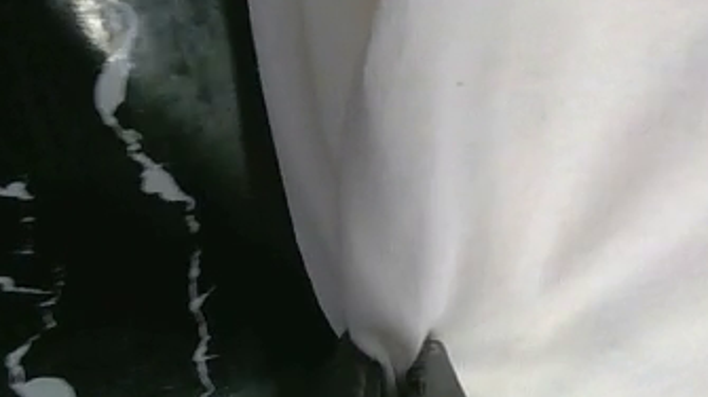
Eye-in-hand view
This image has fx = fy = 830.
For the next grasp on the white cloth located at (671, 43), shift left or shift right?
right

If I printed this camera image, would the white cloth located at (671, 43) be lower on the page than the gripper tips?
no

